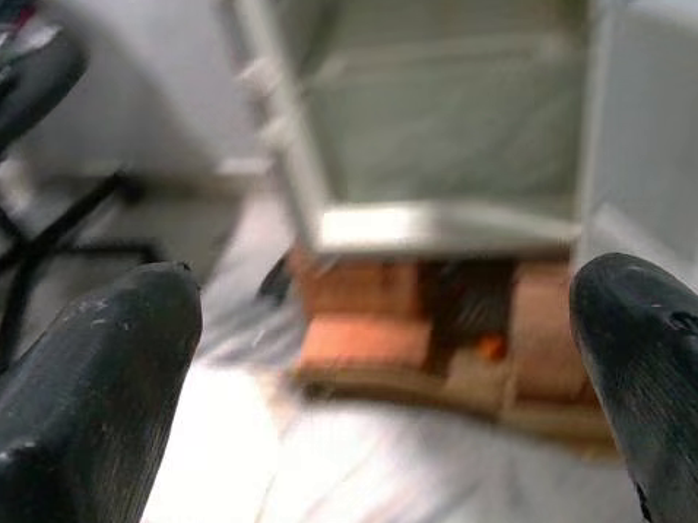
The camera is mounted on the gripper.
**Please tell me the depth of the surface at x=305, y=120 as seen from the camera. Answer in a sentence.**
The surface at x=305, y=120 appears at a camera distance of 83cm.

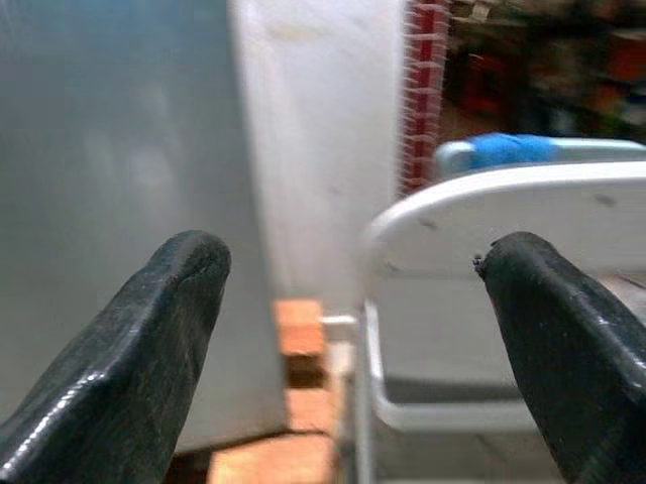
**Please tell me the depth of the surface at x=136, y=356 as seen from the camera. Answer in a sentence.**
The surface at x=136, y=356 appears at a camera distance of 6cm.

